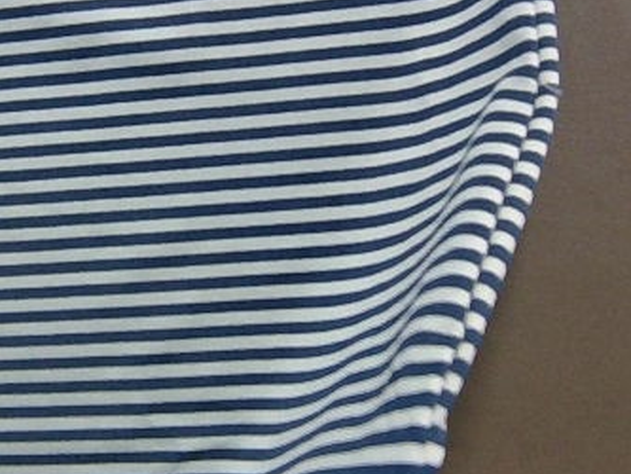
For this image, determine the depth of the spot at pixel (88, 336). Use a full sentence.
The distance between the camera and the spot at pixel (88, 336) comes out to 22.8cm.

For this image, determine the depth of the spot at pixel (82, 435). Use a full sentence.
The distance between the camera and the spot at pixel (82, 435) comes out to 22.5cm.

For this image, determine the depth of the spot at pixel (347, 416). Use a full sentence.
The distance between the camera and the spot at pixel (347, 416) comes out to 20.0cm.

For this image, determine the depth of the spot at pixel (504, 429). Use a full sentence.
The distance between the camera and the spot at pixel (504, 429) comes out to 22.2cm.

